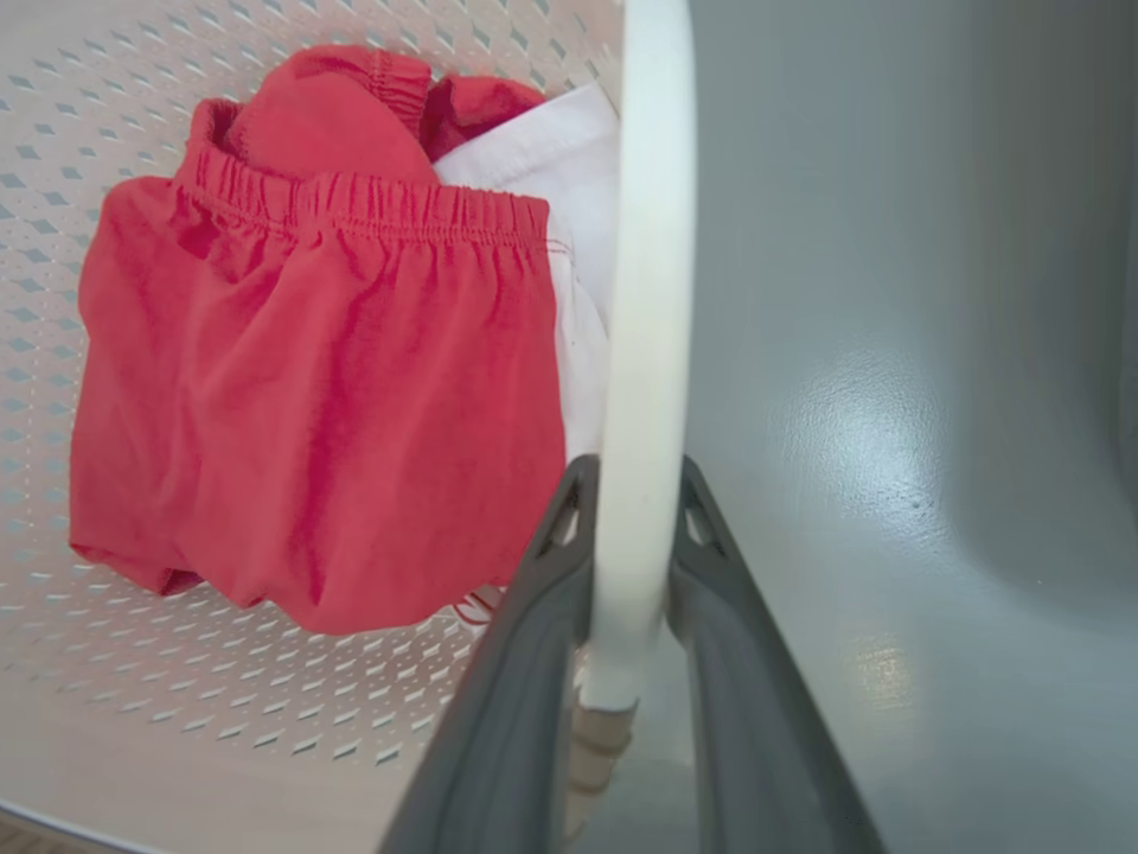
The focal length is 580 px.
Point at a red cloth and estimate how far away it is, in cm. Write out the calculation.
Position in the image: (317, 434)
Opposite edges: (309, 629), (337, 49)
Apparent size = √((337 - 309)² + (629 - 49)²) = 581 px
Actual size ≈ 17.0 cm
Distance = focal length × actual size / apparent size = 580 × 17.0 / 581 = 17.0 cm
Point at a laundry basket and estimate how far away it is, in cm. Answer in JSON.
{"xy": [174, 725], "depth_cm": 15.7}
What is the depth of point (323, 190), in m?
0.152
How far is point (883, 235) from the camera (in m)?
0.212
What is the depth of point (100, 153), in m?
0.207
